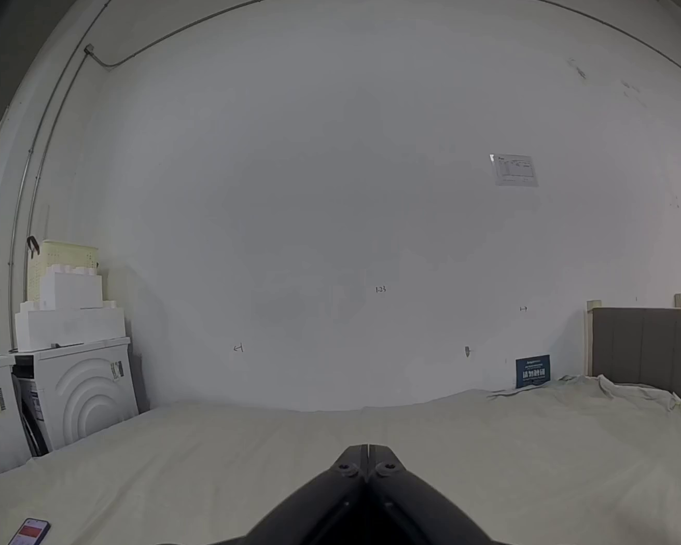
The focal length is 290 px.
How far is the point at <225, 441> from where the picture was taken, in cm? 77.6
What's the distance from my viewpoint to the point at <434, 192>, in cm? 120.0
How far does the camera sit from the point at <222, 520>, in cm? 38.8
the depth at the point at <500, 394>, in cm? 94.1
Where along the depth axis is the point at <607, 206>, counting from the camera, in cm? 107.9
I'd like the distance from the camera to the point at <334, 320>. Measure in cm. 118.9
